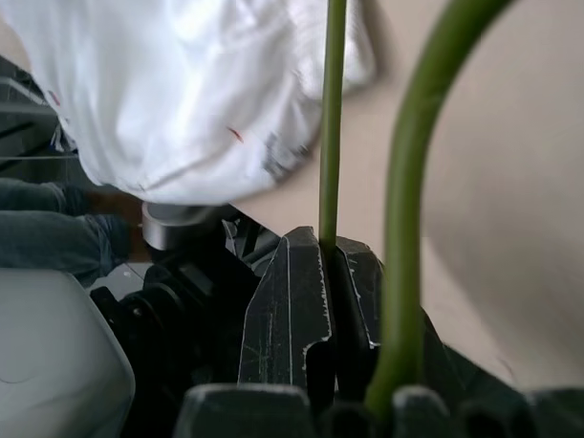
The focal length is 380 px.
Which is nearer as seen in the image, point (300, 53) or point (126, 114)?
point (300, 53)

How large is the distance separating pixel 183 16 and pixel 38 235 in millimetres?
791

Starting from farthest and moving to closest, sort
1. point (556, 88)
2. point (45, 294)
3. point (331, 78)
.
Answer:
point (45, 294) → point (556, 88) → point (331, 78)

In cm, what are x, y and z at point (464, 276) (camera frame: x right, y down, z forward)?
(6.1, 2.0, 13.3)

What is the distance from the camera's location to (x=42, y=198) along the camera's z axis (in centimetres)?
93.2

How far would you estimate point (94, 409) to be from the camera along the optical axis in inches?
8.45

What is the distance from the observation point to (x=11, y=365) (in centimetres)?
20.2

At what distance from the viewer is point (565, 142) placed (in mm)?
109

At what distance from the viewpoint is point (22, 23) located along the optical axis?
0.31 metres

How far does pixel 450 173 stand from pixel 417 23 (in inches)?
2.06

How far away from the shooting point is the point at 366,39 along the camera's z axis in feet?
0.45

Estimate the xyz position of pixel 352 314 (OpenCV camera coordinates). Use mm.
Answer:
(10, 16, 64)

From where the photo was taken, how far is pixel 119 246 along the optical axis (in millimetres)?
906

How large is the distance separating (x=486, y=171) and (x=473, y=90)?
27mm

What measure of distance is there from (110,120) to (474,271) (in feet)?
0.81

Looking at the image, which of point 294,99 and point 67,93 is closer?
point 294,99

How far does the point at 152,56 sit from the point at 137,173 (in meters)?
0.07

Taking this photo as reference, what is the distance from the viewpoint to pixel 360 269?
0.07 m

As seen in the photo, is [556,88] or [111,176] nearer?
[556,88]

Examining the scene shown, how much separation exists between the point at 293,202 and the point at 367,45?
0.234 feet

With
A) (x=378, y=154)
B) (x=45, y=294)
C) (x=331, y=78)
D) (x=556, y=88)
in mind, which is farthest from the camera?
(x=45, y=294)

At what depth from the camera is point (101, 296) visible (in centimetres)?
30.0

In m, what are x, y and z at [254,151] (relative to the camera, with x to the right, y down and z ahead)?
(-0.017, -0.031, 0.175)
